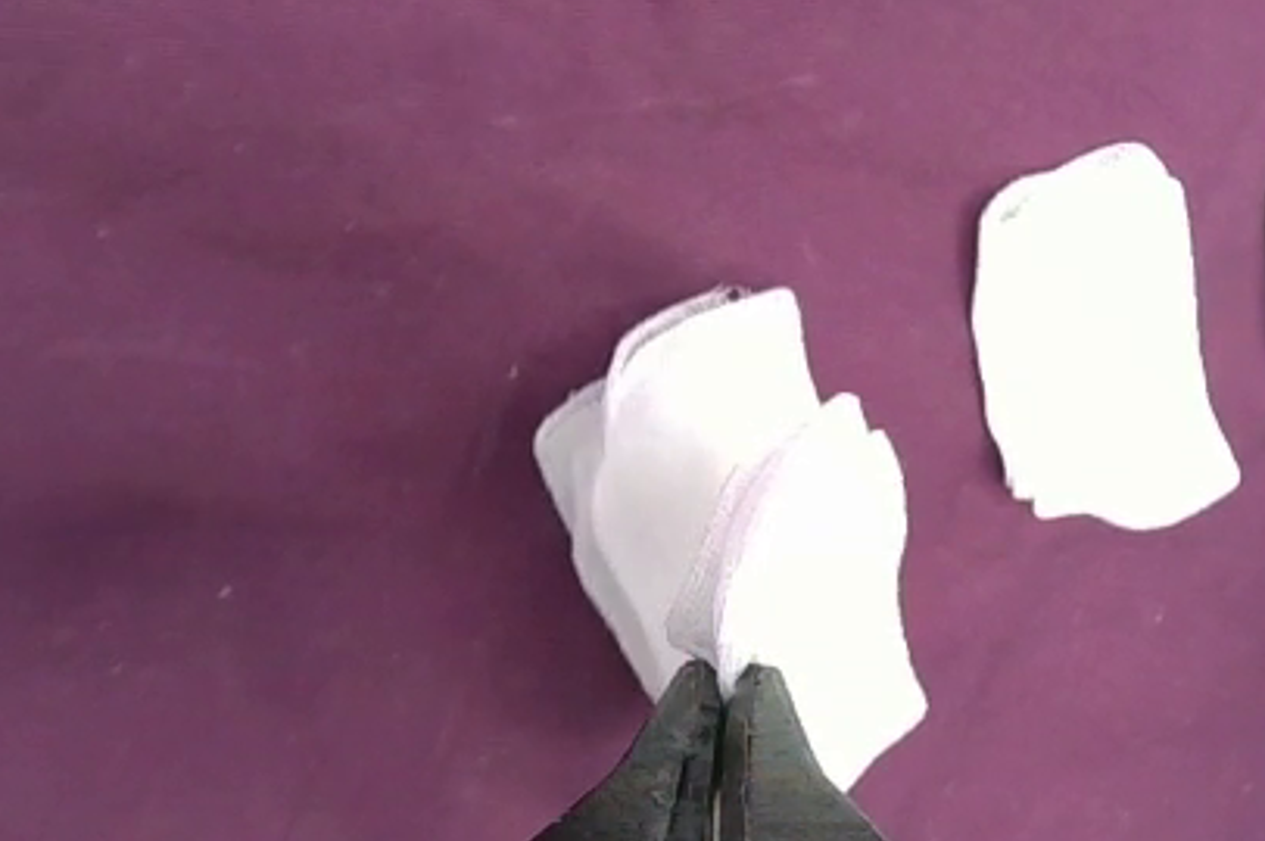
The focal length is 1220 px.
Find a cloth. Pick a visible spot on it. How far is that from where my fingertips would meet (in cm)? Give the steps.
Where the fingertips would meet: pixel (735, 678), depth ≈ 14.8 cm
Cloth: pixel (1082, 313), depth ≈ 23.0 cm
Forward = object depth - fingertip depth = 23.0 - 14.8 = 8.2 cm
Right of the fingertips ≈ 6.1 cm
Down from the fingertips ≈ -5.6 cm
Distance = sqrt(forward^2 + right^2 + down^2) = sqrt(8.2^2 + 6.1^2 + (-5.6)^2) = 11.7 cm
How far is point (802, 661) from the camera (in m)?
0.152
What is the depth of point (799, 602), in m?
0.151
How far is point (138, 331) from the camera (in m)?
0.151
